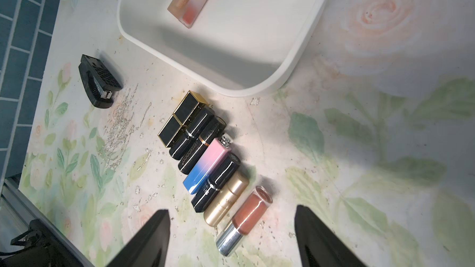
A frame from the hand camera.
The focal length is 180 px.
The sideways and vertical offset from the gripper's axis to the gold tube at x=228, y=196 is 0.001 m left and 0.078 m down.
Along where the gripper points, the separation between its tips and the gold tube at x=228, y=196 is 0.077 m.
